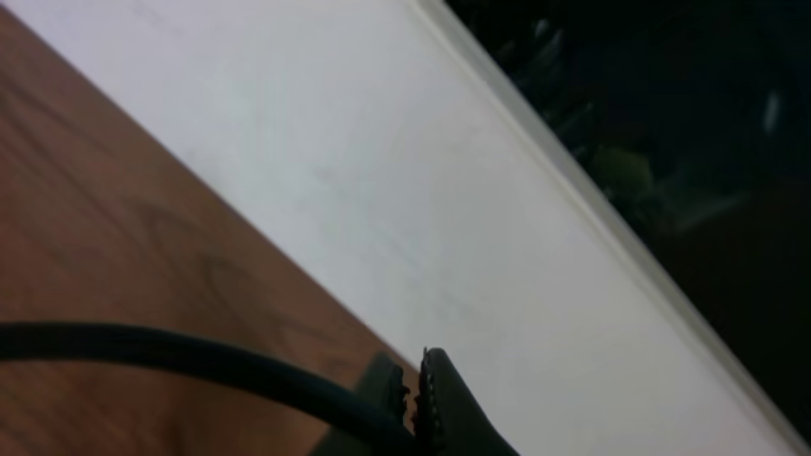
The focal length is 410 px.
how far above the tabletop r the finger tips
The tips are 36.7 centimeters up.

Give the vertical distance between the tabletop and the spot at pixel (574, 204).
It's 35.3 centimeters up.

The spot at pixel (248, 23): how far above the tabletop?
Its height is 21.1 centimeters.

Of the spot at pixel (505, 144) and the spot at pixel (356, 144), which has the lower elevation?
The spot at pixel (356, 144) is lower.

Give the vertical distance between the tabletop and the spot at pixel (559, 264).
It's 29.2 centimeters up.

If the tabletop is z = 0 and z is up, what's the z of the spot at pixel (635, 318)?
It's 32.2 centimeters up.

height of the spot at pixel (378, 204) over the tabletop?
Its height is 16.7 centimeters.

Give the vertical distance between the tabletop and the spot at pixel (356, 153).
It's 19.5 centimeters up.

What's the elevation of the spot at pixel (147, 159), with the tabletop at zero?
Its height is 0.0 centimeters.

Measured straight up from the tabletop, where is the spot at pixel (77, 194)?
It's 0.0 centimeters up.

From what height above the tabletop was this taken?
It's 43.0 centimeters up.

